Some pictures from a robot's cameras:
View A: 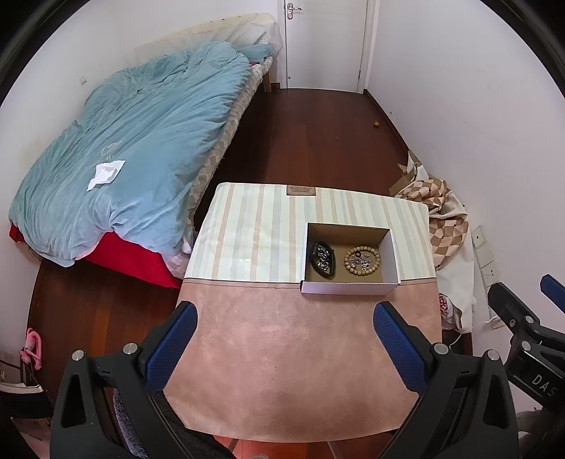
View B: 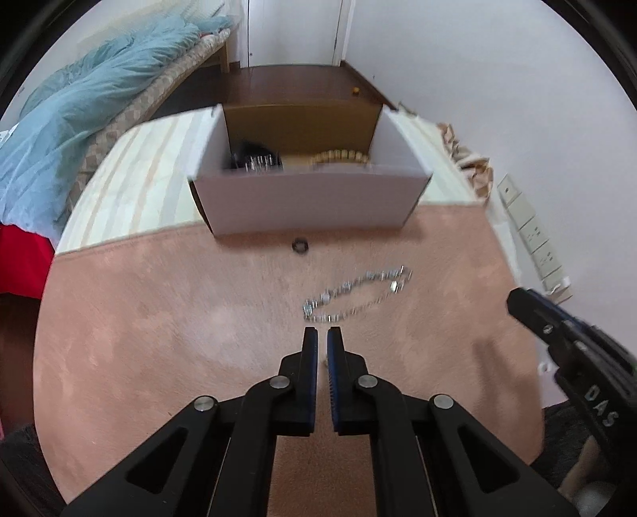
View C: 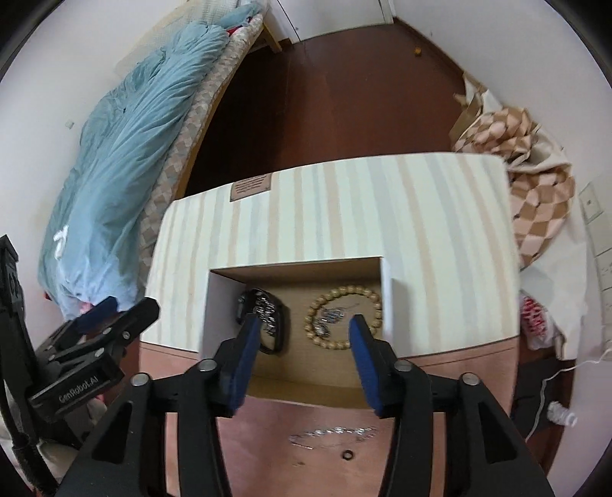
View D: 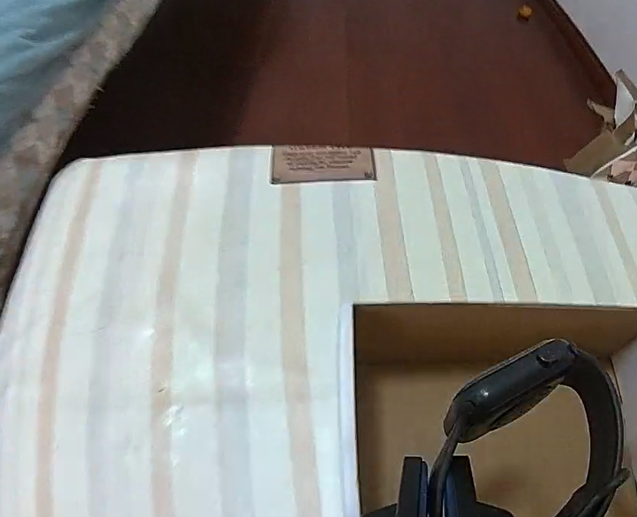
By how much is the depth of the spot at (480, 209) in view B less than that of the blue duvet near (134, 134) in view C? 157 mm
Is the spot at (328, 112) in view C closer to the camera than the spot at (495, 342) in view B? No
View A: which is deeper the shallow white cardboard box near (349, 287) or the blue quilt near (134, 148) The blue quilt
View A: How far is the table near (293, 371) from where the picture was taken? About 340 mm
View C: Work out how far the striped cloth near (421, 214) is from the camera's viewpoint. About 242 mm
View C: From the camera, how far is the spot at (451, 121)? About 732 mm
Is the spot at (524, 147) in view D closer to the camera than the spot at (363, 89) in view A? Yes
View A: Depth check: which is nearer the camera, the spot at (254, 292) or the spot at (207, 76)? The spot at (254, 292)
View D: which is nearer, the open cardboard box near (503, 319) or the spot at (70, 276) The open cardboard box near (503, 319)
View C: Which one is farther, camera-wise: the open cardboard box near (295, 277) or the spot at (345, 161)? The spot at (345, 161)
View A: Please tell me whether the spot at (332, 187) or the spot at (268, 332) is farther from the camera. The spot at (332, 187)
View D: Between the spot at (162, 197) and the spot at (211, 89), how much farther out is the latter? About 802 mm
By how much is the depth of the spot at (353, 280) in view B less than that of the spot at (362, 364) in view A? 140 mm
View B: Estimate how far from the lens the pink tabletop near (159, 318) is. About 164 mm
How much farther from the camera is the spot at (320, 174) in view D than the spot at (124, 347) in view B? 185 mm
